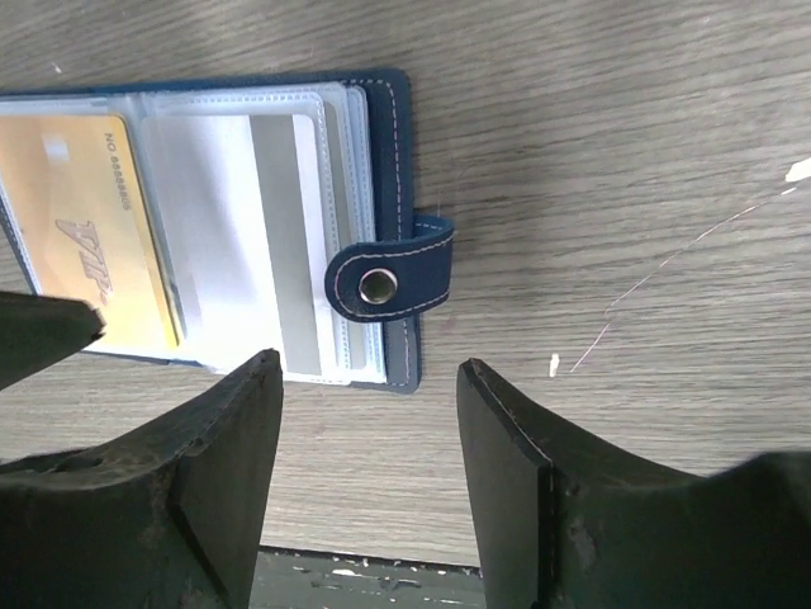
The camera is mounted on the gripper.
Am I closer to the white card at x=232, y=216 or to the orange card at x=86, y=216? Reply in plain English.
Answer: Closer one's the white card.
